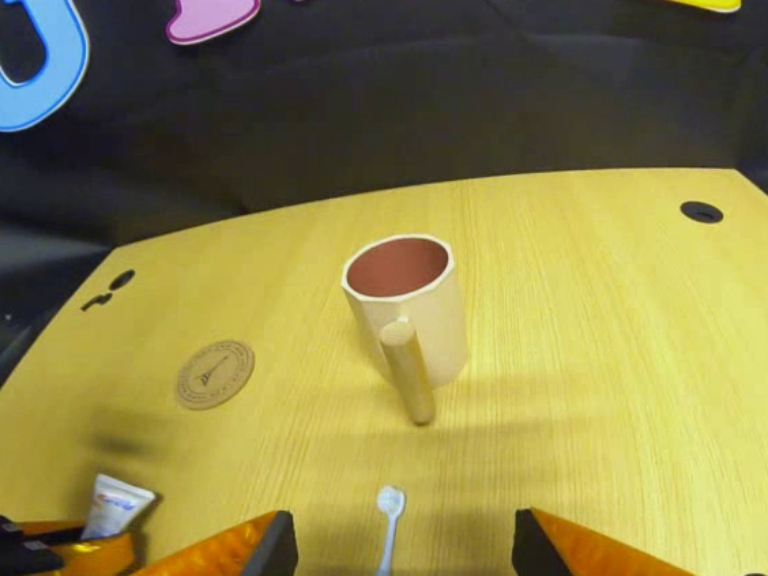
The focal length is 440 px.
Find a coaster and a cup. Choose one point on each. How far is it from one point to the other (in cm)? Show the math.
Coaster: pixel (215, 371), depth: about 39.4 cm
Cup: pixel (398, 275), depth: about 32.8 cm
Gap across the image: about 19.8 cm
Depth gap = 39.4 - 32.8 = 6.6 cm
Total distance = sqrt(gap across the image^2 + depth gap^2) = sqrt(19.8^2 + 6.6^2) = 20.9 cm
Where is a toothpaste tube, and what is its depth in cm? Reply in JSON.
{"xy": [119, 500], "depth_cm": 26.7}
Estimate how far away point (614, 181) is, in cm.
49.0
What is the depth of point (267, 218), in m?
0.640
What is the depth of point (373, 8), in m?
0.342
